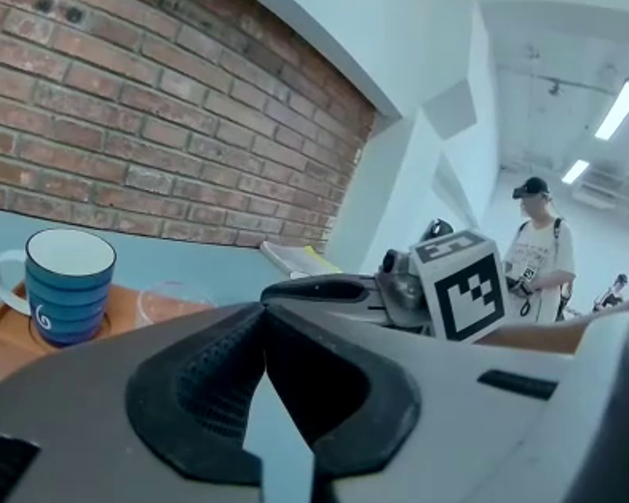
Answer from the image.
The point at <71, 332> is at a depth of 135 millimeters.
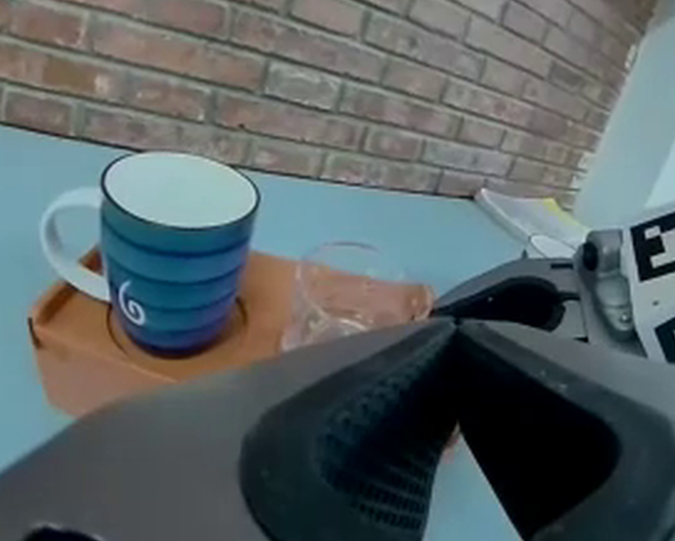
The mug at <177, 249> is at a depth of 162 millimeters.
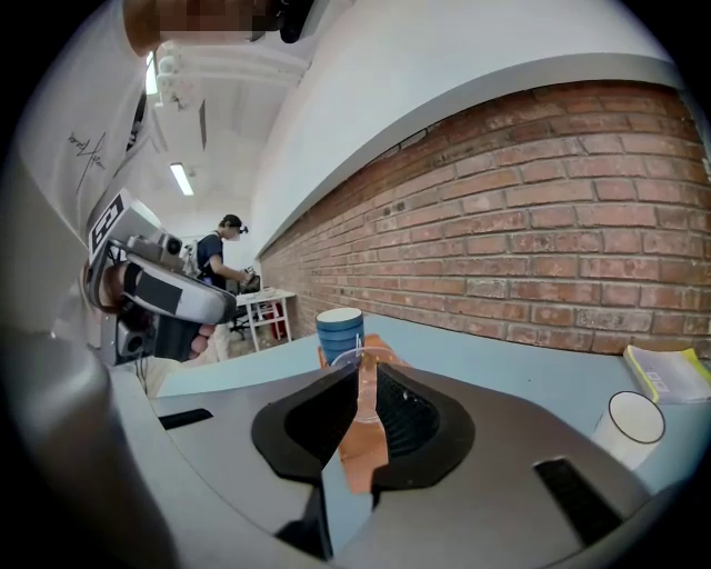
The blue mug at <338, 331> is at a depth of 233 millimeters.
